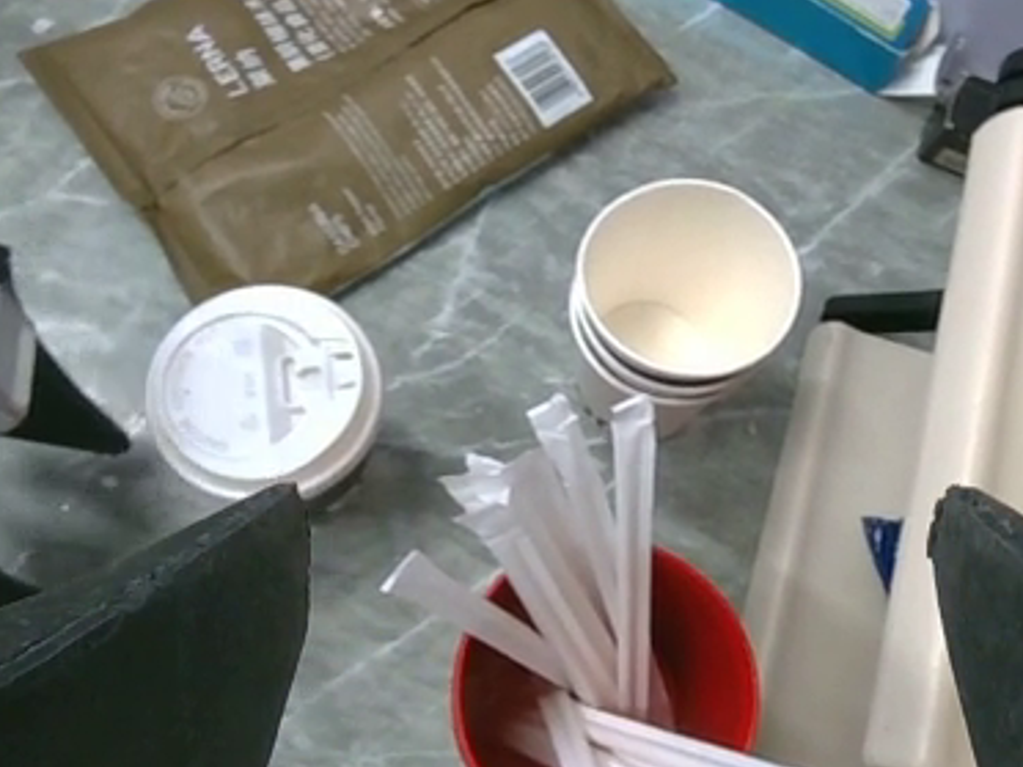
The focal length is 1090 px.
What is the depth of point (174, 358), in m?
0.41
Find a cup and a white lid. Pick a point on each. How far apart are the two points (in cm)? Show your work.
Cup: at (699, 639), depth: about 41.8 cm
White lid: at (265, 388), depth: about 41.6 cm
Offset across the image: about 19.3 cm
Depth offset = 41.8 - 41.6 = 0.2 cm
Total distance = sqrt(offset across the image^2 + depth offset^2) = sqrt(19.3^2 + 0.2^2) = 19.3 cm
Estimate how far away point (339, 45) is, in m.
0.58
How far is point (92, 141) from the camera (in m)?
0.54
